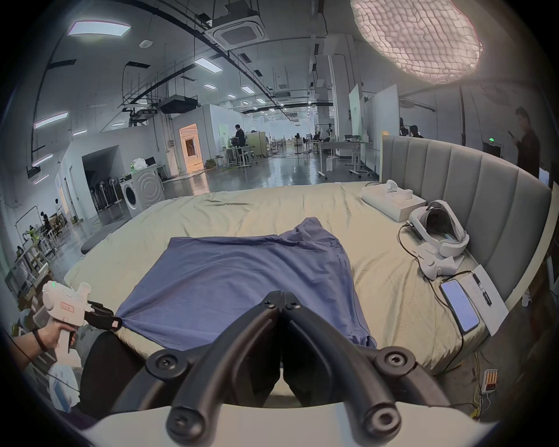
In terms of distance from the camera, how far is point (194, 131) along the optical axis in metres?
6.186

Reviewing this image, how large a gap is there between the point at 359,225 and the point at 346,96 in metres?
6.182

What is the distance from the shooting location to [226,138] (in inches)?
256.89

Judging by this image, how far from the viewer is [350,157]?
525.3cm

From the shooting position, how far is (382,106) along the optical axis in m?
2.197

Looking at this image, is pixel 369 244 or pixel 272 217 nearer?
pixel 369 244

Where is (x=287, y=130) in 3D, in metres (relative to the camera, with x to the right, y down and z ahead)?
(0.358, -4.024, 6.437)

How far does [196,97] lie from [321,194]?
8116 millimetres

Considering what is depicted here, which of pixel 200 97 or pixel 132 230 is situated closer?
pixel 132 230

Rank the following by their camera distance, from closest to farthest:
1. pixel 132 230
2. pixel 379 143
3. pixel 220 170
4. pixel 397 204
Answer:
pixel 397 204, pixel 132 230, pixel 379 143, pixel 220 170

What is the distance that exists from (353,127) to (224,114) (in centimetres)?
569.3

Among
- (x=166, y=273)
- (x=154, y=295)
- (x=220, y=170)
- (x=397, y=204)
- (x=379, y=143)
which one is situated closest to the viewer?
(x=154, y=295)

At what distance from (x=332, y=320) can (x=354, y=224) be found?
423 mm

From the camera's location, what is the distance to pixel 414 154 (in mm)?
617

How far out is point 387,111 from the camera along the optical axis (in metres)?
2.070

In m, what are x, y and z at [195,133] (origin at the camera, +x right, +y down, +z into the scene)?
(-3.853, -4.132, 6.235)

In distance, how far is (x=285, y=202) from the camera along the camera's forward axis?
2.870ft

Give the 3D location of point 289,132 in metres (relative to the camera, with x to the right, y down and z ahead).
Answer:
(0.433, -3.935, 6.464)

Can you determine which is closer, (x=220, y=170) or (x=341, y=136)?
(x=341, y=136)

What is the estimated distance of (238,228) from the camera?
670 mm

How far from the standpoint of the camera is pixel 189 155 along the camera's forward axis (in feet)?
22.070

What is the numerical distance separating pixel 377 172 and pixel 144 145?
8.788 meters

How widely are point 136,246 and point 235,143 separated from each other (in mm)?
6372
